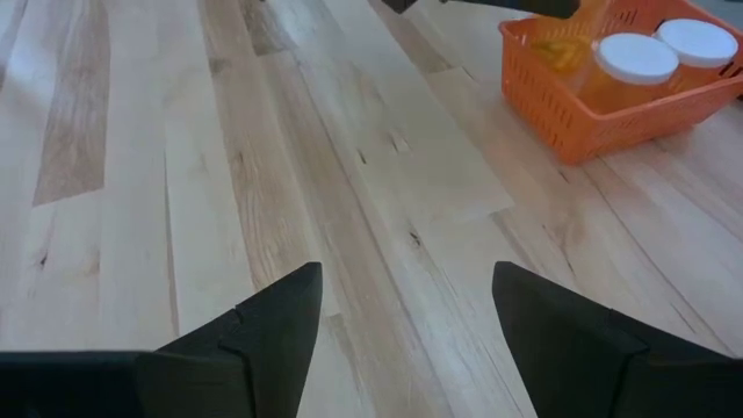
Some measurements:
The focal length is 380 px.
> the white cap seen at (639,59) broader than 10 centimeters
A) No B) Yes
A) No
> How far back from the lens is the white cap seen at (639,59)?
A) 12.6 centimeters B) 3.7 centimeters C) 6.9 centimeters D) 23.2 centimeters
D) 23.2 centimeters
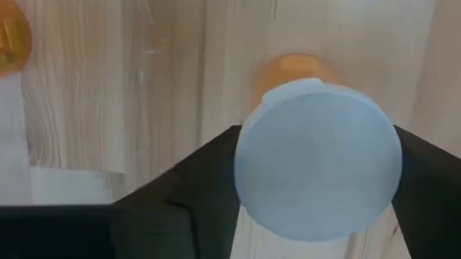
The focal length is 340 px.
> How far back from the lens is the white cap seen at (317,160)?
A) 17.3 centimeters B) 79.2 centimeters C) 37.0 centimeters D) 8.1 centimeters
D) 8.1 centimeters
